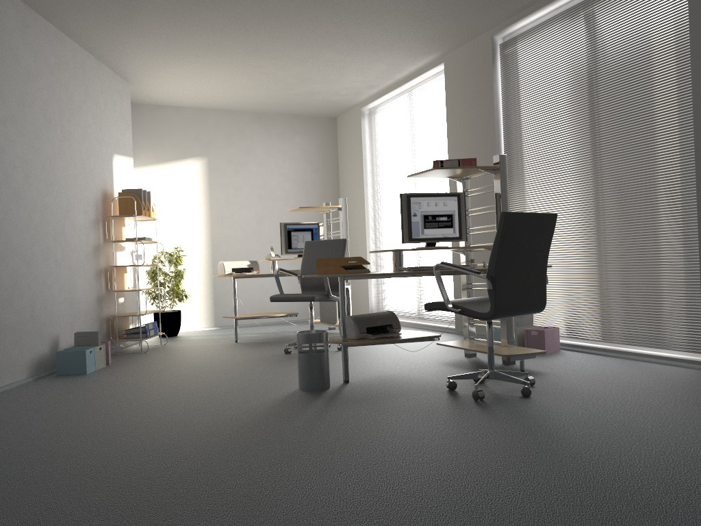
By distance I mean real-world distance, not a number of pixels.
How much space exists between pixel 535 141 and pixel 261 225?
428 centimetres

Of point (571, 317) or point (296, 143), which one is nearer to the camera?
point (571, 317)

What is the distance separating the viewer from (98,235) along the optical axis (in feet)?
19.8

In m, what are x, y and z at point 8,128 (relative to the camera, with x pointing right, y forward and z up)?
(-2.57, 4.56, 1.01)

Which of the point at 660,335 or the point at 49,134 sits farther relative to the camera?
the point at 49,134

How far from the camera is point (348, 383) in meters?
4.07

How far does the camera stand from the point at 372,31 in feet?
18.9

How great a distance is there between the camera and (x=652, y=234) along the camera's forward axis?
441 cm

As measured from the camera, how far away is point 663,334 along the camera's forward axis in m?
4.36

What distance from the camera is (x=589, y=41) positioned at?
486cm

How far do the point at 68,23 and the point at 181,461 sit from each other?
436 centimetres

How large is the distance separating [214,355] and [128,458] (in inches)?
121

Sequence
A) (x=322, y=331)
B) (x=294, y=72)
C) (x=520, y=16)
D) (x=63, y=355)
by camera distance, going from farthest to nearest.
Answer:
(x=294, y=72) > (x=520, y=16) > (x=63, y=355) > (x=322, y=331)

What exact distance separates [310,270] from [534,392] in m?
2.87

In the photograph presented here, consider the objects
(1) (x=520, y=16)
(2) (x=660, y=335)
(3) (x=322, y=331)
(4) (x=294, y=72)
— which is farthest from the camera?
(4) (x=294, y=72)

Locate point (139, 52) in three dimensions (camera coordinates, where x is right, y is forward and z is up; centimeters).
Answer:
(-210, 604, 209)

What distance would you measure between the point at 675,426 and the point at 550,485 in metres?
1.02

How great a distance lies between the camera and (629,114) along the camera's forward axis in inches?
179

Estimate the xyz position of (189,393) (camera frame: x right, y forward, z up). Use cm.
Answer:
(-105, 396, -85)

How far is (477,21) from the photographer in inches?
221

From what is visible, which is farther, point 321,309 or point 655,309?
point 321,309

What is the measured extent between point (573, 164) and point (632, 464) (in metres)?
3.30

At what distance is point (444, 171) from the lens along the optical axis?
4536 millimetres
